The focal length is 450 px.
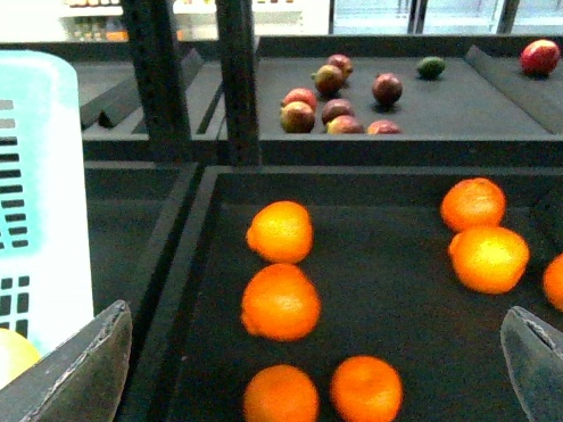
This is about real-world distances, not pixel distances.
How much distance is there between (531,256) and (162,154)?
59.9 centimetres

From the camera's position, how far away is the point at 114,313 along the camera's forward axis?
0.091 metres

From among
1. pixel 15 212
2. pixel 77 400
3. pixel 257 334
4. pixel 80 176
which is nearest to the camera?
pixel 77 400

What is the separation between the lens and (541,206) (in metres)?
0.761

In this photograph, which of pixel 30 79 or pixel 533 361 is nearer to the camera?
pixel 533 361

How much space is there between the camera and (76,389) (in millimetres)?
76

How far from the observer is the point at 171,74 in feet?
2.230

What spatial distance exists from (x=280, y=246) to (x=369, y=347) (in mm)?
185

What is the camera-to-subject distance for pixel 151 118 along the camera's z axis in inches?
27.03

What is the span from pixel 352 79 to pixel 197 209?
2.161 ft

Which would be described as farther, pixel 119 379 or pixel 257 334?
pixel 257 334

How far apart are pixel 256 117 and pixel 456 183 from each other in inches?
13.99

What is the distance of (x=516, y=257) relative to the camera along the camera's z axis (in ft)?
1.929

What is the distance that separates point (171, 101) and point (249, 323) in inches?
14.45

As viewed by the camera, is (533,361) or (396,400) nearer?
(533,361)

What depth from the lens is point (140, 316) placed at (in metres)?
0.446

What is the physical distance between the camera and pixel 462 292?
0.630 metres

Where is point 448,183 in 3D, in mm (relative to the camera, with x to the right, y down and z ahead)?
(285, -46, 774)

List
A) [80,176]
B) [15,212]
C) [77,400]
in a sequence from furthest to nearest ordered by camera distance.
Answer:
[15,212]
[80,176]
[77,400]

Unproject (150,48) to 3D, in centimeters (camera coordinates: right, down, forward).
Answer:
(-17.5, -21.8, 60.7)

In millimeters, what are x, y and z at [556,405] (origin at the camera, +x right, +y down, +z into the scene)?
(51, 36, 82)

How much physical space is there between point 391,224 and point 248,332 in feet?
1.100

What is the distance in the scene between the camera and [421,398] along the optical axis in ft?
1.630
